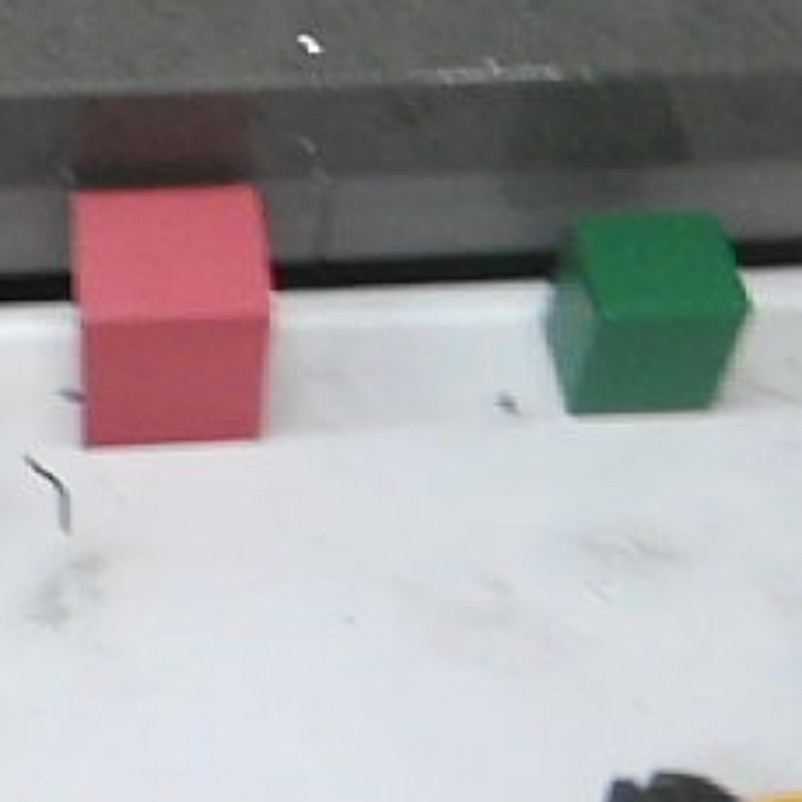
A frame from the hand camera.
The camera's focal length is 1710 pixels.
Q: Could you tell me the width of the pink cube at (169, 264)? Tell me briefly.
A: The real width of the pink cube at (169, 264) is roughly 2 inches.
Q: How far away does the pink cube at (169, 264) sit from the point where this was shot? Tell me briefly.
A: From the viewpoint of this photo, the pink cube at (169, 264) is 21 inches away.
